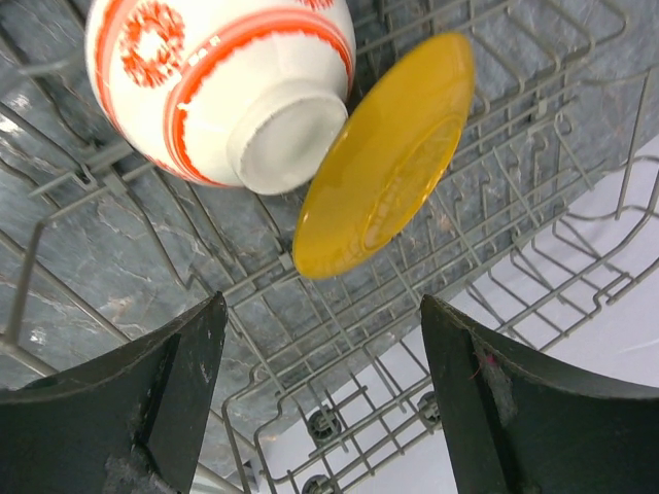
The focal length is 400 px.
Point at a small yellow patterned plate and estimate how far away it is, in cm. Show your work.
Position in the image: (392, 151)
Endpoints: (312, 278), (465, 38)
Size in the image = √((465 - 312)² + (278 - 38)²) = 285 px
Physical size ≈ 13.8 cm
Distance = focal length · physical size / size in the image = 400 · 13.8 / 285 = 19.4 cm
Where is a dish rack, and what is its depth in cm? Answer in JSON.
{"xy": [303, 337], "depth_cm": 33.7}
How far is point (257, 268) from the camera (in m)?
0.284
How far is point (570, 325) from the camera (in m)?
0.380
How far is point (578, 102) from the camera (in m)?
0.329
